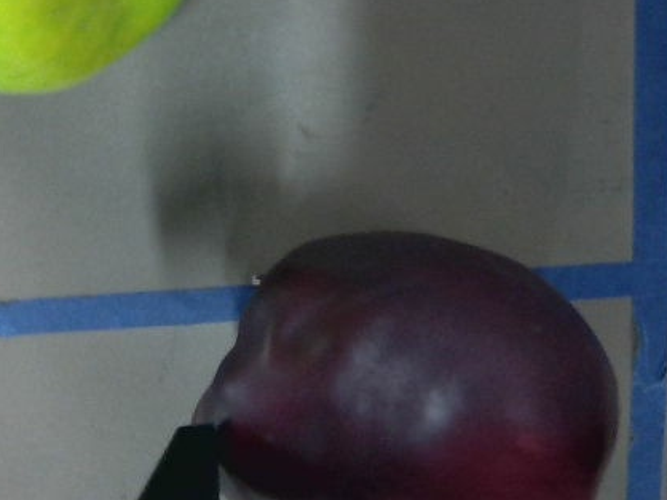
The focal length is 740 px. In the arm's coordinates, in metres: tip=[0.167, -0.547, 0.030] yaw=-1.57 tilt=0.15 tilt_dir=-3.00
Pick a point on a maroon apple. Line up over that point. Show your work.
Maroon apple: at (412, 396)
Where the gripper would land: (439, 437)
Offset right in the picture ≈ -0.007 m
Offset up in the picture ≈ 0.023 m
Picture right, in the arm's axes = (cos(yaw), sin(yaw)) = (cos(-1.57), sin(-1.57)) = (0.001, -1.000)
Picture up, in the arm's axes = (-sin(yaw), cos(yaw)) = (1.000, 0.001)
Move = offset right × picture right + offset up × picture up = -0.007 × (0.001, -1.000) + 0.023 × (1.000, 0.001) = (0.023, 0.007) m
New position = tip + move = (0.167, -0.547) + (0.023, 0.007) = (0.190, -0.540) m
Distance to move = √(0.023² + 0.007²) = 0.024 m
Already lined up (within 0.02 m)? 0.024 ≥ 0.02, so no
